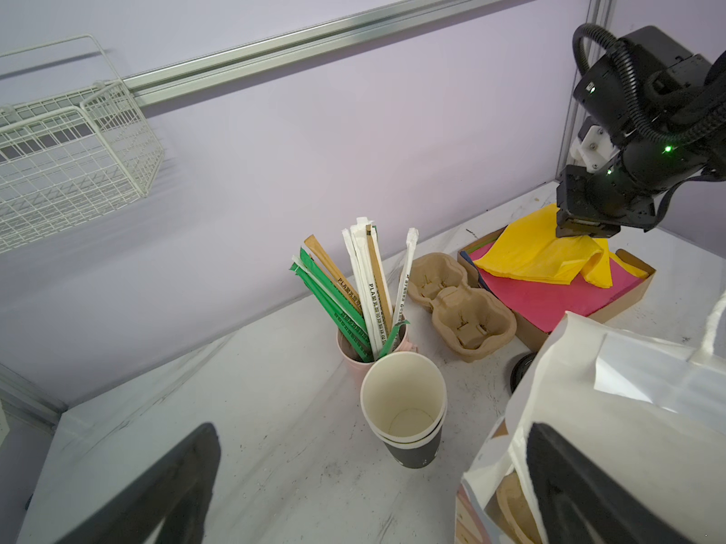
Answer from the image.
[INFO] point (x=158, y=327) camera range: 581mm.
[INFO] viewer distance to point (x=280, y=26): 413mm.
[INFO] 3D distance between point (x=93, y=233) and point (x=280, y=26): 384mm.
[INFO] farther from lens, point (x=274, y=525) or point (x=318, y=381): Point (x=318, y=381).
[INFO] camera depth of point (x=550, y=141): 703mm.
